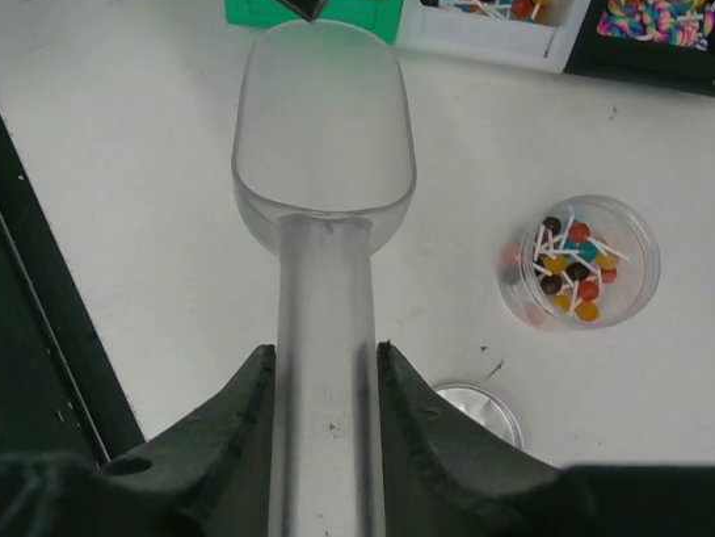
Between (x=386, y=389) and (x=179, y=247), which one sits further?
(x=179, y=247)

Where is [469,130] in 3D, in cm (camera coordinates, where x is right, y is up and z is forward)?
(8.3, 10.3, 43.3)

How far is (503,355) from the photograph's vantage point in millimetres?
403

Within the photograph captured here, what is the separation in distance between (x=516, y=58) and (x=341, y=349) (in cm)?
34.1

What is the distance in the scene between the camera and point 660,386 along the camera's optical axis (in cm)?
40.4

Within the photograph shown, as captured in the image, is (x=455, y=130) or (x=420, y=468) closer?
(x=420, y=468)

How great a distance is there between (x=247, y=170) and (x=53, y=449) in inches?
11.89

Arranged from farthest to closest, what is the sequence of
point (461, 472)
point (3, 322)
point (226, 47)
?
point (226, 47)
point (3, 322)
point (461, 472)

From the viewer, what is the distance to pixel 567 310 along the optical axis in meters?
0.39

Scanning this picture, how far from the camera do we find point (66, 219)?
15.93 inches

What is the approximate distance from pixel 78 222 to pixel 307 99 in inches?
11.23

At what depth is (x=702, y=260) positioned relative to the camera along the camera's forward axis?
42.3 cm

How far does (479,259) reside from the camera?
0.41 m

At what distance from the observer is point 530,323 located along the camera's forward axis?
406mm

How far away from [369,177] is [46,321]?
0.31 meters

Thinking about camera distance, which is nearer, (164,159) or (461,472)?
(461,472)

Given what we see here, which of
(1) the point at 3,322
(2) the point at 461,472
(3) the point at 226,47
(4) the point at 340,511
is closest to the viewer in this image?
(2) the point at 461,472

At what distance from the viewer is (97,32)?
43.3 centimetres

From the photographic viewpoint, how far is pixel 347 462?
0.380 feet

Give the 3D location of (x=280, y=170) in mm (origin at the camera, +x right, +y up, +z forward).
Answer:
(-24, 30, 177)

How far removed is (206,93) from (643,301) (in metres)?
0.34

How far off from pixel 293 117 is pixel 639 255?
324mm

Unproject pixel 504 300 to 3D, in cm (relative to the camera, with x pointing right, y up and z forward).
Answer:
(10.5, -2.3, 40.9)
